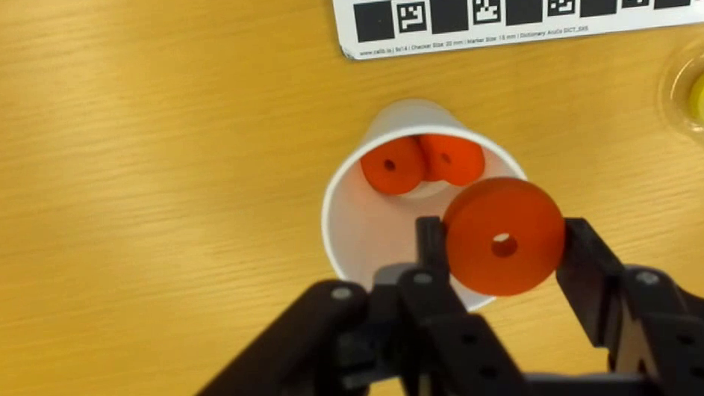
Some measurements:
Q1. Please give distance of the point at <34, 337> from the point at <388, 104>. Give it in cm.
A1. ~28.4 cm.

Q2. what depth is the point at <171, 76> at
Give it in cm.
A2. ~31.4 cm.

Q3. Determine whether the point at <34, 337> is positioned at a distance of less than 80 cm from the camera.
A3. Yes.

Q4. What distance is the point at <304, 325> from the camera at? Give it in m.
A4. ~0.110 m.

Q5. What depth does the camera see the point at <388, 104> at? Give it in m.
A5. ~0.314 m.

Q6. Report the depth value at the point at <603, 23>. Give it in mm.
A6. ~283 mm.

